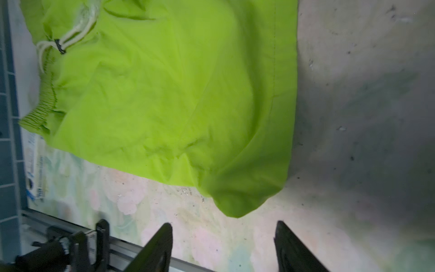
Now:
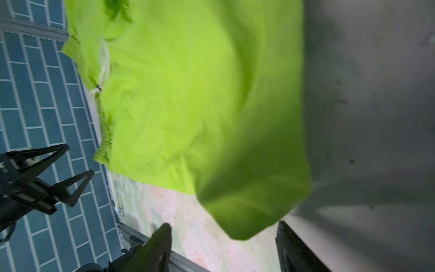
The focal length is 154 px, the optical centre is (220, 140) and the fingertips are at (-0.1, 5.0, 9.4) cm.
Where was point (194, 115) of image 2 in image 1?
[201, 121]
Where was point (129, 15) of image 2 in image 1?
[142, 3]
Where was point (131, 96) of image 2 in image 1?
[114, 74]
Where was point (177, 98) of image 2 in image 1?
[177, 99]
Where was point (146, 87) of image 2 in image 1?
[139, 74]
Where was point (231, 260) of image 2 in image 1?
[196, 243]
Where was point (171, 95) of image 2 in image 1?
[171, 93]
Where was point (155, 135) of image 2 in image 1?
[139, 123]
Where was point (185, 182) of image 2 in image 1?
[172, 174]
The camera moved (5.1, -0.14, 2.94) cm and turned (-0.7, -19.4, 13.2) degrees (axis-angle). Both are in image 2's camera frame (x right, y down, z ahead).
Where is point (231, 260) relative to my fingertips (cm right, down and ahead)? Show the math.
Same point in image 1: (196, 243)
Lens distortion: small
With the camera's turn undone = (196, 243) rotated by (0.7, 19.4, -13.2) degrees = (273, 240)
Disparity in x = 273 - 231 = 42 px
Pixels from centre = 273 - 220 = 53 px
Depth = (focal length * move right - pixels from centre * move ahead) / disparity = (154 * 5.1 - 53 * 2.94) / 42 = (785.4 - 155.82) / 42 = 629.58 / 42 = 15.0 cm
Right of the camera: about 1.0 cm
Down from the camera: about 11.0 cm
From the fingertips = (right, down, depth) - fingertips = (1.0, 11.0, 15.0) - (-0.1, 5.0, 9.4) = (1.1, 6.0, 5.6) cm
If I closed now, would that point be between the fingertips? no
